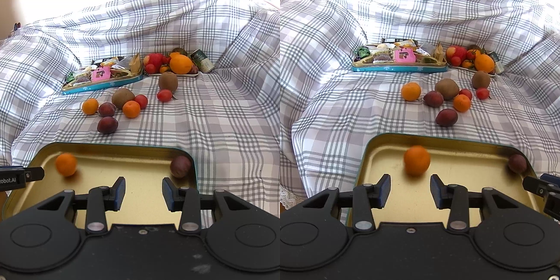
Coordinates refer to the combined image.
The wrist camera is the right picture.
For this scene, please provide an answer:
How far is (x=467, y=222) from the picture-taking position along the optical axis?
62 mm

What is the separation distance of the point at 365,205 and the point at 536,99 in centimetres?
58.8

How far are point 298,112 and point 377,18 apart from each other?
44.7 centimetres

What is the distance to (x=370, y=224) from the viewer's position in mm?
60

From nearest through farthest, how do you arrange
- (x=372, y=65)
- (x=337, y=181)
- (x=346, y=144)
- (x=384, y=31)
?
(x=337, y=181), (x=346, y=144), (x=372, y=65), (x=384, y=31)

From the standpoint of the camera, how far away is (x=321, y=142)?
258 mm

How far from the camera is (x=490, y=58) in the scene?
0.46 m

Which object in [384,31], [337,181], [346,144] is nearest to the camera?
[337,181]

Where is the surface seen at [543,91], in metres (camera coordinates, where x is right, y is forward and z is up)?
(0.405, 0.390, 0.157)

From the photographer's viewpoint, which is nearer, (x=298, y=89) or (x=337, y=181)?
(x=337, y=181)

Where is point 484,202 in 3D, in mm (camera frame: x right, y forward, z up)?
(39, 85, -37)

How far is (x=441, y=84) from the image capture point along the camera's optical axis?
0.36 metres

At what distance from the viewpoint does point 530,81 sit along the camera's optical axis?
430mm

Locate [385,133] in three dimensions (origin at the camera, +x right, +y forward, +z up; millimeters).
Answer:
(-57, 261, 11)

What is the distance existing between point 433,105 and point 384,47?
1.019 ft

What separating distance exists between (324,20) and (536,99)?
74.6 cm

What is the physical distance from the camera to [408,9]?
0.44m

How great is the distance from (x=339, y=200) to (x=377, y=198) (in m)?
0.03

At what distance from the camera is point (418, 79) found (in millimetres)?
414

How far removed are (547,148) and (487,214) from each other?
38.0 cm

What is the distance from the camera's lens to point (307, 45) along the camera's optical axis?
0.29 meters

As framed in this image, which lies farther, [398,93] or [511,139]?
[398,93]
